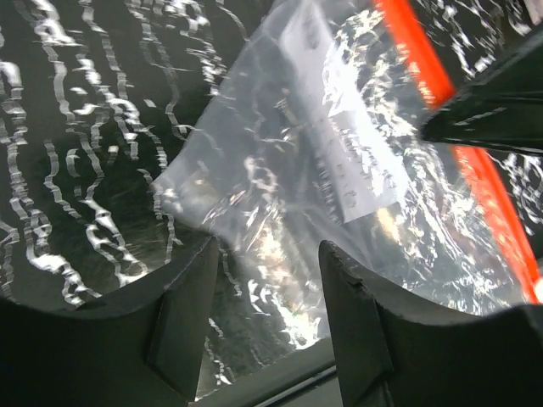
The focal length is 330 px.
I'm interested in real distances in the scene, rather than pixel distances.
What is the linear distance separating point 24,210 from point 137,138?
124 millimetres

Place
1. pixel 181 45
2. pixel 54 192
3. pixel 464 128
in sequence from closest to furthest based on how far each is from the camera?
pixel 464 128
pixel 54 192
pixel 181 45

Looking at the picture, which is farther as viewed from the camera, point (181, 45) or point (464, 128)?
point (181, 45)

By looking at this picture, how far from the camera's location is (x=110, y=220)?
31.9 centimetres

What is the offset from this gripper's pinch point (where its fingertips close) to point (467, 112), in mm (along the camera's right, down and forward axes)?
(97, -65, 11)

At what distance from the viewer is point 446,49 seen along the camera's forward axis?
15.63 inches

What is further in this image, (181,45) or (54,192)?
(181,45)

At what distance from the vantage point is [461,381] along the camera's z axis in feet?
0.15

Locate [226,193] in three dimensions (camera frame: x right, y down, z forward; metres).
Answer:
(-0.047, -0.013, 0.339)

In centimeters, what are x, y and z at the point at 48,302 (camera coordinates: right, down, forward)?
(-20.8, 8.9, 30.3)

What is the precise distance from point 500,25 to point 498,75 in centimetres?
36.7

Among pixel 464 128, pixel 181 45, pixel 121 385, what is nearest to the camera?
pixel 121 385

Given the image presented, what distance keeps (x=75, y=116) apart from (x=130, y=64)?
0.08 meters

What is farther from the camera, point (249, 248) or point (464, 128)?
point (249, 248)

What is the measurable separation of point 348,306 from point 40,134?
347 millimetres

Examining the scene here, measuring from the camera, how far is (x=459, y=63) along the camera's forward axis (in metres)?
0.40

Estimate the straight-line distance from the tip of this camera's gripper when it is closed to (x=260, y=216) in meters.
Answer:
0.19

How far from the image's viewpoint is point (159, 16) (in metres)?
0.35

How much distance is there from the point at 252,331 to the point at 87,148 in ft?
0.80

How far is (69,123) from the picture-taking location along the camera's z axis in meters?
0.32

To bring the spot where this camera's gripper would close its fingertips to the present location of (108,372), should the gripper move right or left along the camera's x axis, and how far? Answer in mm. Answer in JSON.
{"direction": "left", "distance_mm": 27}

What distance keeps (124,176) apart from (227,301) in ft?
0.53

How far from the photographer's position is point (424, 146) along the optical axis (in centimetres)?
19.1

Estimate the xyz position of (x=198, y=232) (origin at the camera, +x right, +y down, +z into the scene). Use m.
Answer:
(-0.074, 0.026, 0.331)

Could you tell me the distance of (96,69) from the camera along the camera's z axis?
1.089 ft

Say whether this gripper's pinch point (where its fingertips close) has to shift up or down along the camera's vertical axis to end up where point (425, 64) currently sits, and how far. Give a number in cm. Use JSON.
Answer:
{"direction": "up", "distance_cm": 9.4}

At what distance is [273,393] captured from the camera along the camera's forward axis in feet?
1.07
